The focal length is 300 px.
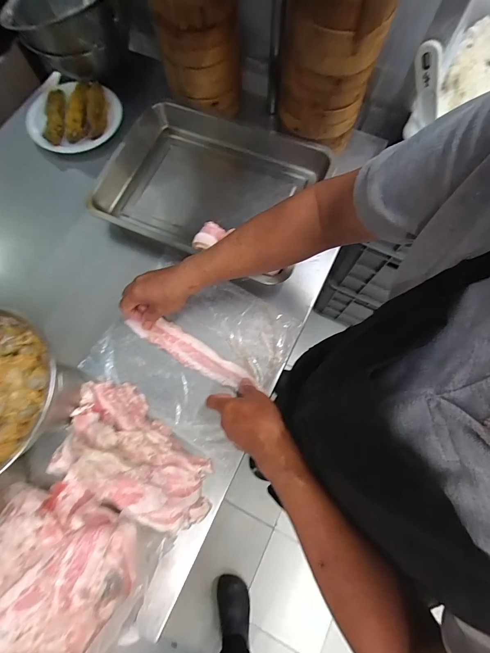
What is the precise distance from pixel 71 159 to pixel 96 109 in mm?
108

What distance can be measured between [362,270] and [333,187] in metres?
0.689

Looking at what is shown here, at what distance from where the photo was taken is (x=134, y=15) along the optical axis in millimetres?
605

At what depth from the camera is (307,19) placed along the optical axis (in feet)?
1.222

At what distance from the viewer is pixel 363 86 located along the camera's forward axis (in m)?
0.494

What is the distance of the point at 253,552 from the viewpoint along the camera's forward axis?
1.159 m

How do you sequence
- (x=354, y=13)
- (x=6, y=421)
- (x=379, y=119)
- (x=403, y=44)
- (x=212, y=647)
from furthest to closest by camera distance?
(x=212, y=647) → (x=379, y=119) → (x=403, y=44) → (x=354, y=13) → (x=6, y=421)

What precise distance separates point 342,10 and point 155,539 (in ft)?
2.381

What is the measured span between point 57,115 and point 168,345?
50.7 cm

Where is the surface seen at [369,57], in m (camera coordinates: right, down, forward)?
(0.182, -0.394, 0.442)

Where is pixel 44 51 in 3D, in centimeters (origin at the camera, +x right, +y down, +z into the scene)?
(-36.8, -50.5, 55.3)

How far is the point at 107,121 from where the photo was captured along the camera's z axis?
1.964ft

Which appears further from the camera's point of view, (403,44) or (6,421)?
(403,44)

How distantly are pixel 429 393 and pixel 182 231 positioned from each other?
0.491 m

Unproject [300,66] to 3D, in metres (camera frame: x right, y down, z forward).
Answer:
(0.079, -0.373, 0.433)

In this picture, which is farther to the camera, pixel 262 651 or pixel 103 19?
pixel 262 651

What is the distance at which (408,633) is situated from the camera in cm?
24.3

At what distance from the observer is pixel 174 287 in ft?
1.406

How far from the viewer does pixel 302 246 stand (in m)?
0.384

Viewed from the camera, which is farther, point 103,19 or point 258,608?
point 258,608

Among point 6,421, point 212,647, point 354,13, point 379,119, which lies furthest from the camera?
point 212,647

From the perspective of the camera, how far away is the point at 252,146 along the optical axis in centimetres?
57.6

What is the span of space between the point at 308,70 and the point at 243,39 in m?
0.189
